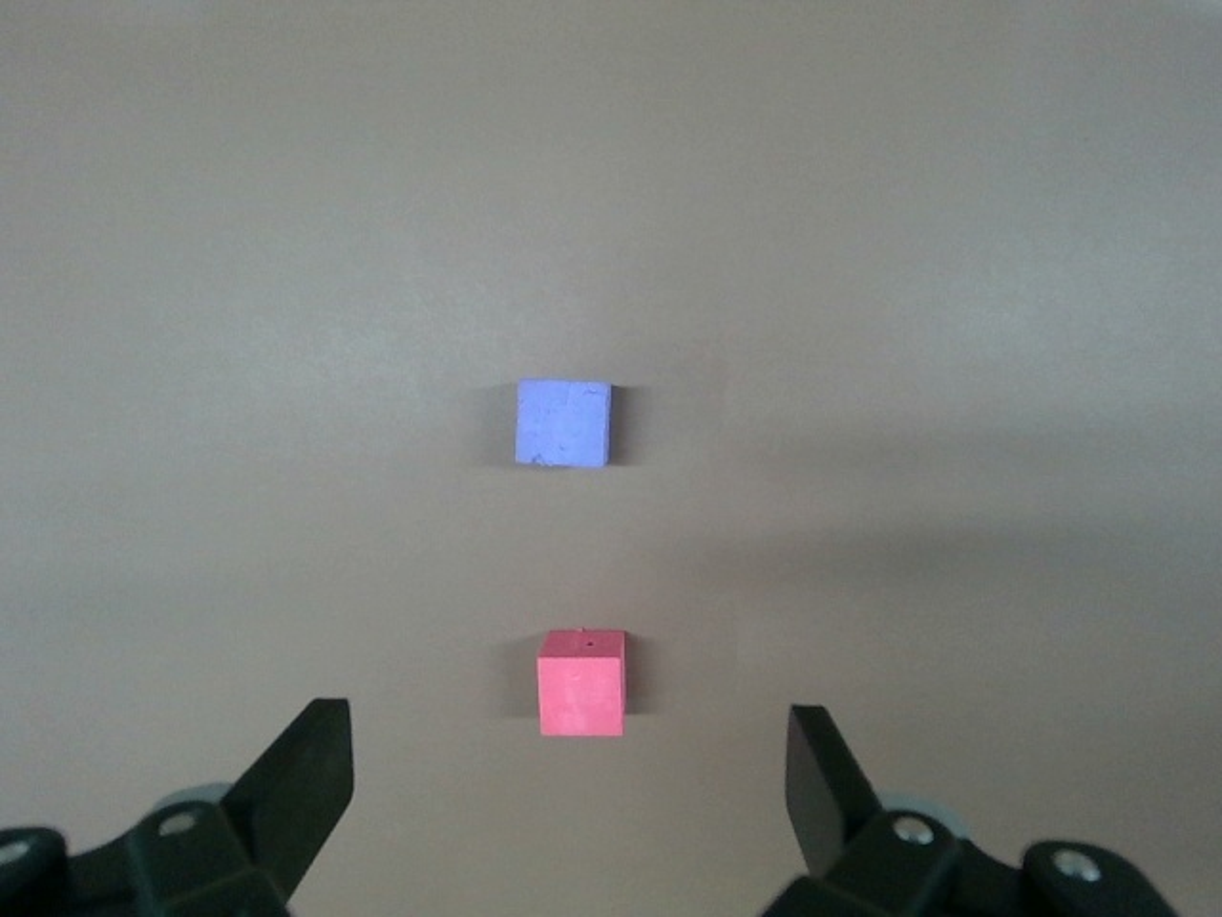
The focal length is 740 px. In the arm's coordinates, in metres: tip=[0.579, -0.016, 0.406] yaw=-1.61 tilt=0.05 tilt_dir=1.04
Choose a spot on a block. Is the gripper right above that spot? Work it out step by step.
Block: at (583, 692)
Where the gripper would land: (630, 513)
Offset right in the picture ≈ -0.033 m
Offset up in the picture ≈ -0.121 m
Picture right, in the arm's axes = (cos(yaw), sin(yaw)) = (cos(-1.61), sin(-1.61)) = (-0.039, -0.999)
Picture up, in the arm's axes = (-sin(yaw), cos(yaw)) = (0.999, -0.039)
Move = offset right × picture right + offset up × picture up = -0.033 × (-0.039, -0.999) + (-0.121) × (0.999, -0.039) = (-0.120, 0.038) m
Goal = tip + move = (0.579, -0.016) + (-0.120, 0.038) = (0.459, 0.022) m
Distance to move = √((-0.120)² + 0.038²) = 0.126 m
Lined up (within 0.02 m)? 0.126 ≥ 0.02, so no
